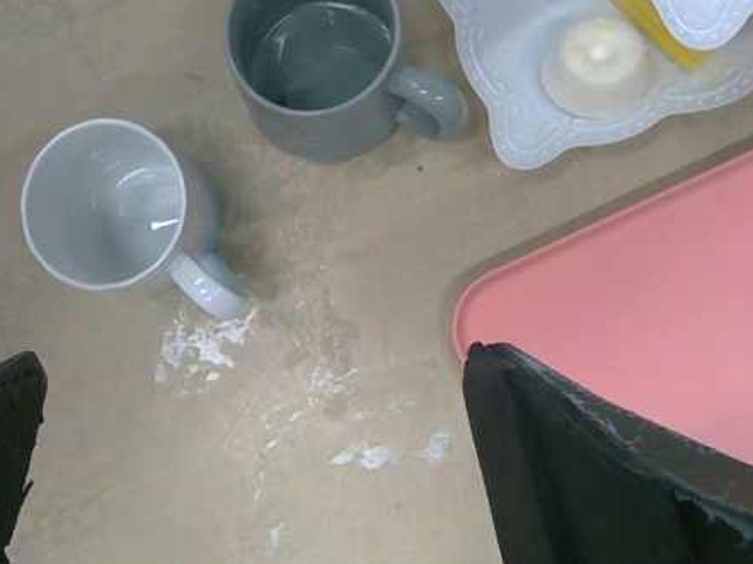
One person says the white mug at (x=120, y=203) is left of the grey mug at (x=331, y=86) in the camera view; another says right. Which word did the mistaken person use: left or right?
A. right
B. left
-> A
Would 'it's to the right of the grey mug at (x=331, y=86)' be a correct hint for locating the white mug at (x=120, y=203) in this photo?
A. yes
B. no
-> B
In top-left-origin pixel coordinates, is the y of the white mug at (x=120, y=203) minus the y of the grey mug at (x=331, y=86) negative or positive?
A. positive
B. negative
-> A
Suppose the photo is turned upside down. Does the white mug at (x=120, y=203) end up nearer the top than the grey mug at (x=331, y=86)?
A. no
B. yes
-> B
